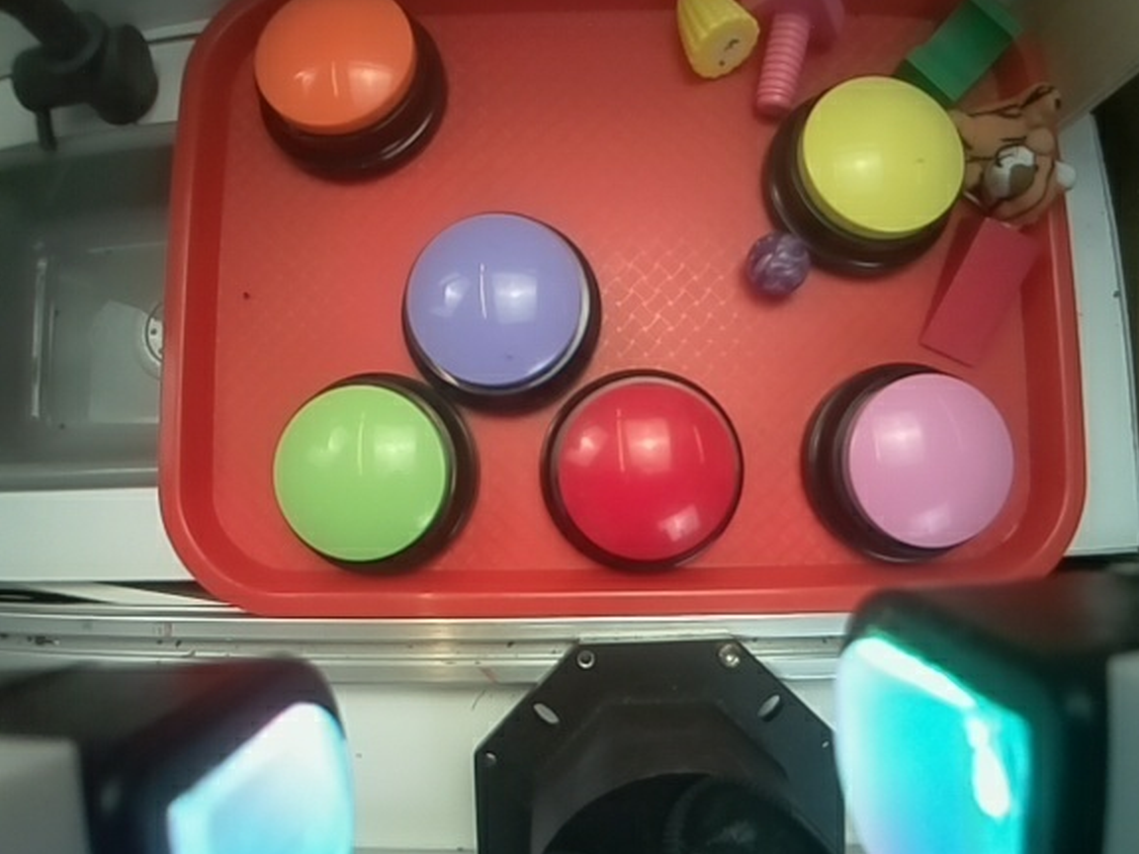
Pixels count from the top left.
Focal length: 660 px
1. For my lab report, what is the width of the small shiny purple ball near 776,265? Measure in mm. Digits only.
28
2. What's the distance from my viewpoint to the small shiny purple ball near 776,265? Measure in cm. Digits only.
27.0
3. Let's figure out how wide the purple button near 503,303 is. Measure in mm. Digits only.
76
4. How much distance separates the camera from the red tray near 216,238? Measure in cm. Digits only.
29.3
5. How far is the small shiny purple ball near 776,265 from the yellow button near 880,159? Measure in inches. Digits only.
2.4
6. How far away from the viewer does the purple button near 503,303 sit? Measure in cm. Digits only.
26.0
